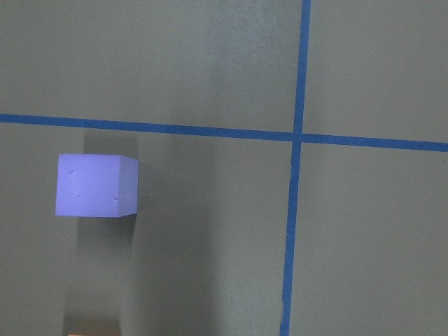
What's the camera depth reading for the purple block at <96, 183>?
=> 31.0 cm
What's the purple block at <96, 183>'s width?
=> 8.0 cm
